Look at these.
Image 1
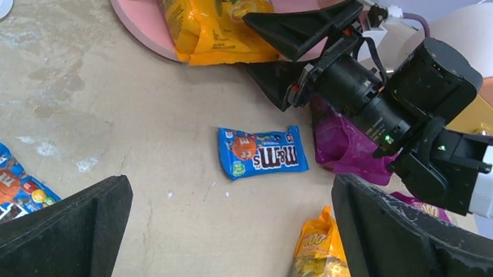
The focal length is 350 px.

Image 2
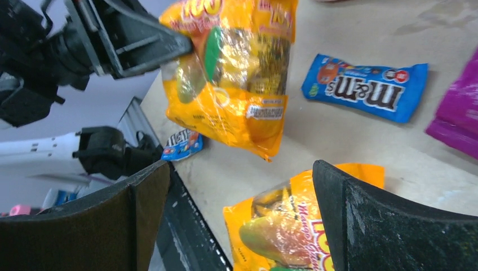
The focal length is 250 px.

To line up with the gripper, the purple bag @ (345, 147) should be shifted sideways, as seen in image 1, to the left.
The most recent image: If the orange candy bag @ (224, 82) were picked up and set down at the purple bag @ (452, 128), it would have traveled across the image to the right.
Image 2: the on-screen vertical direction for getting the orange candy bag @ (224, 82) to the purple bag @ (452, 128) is down
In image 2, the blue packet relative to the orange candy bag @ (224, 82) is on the right.
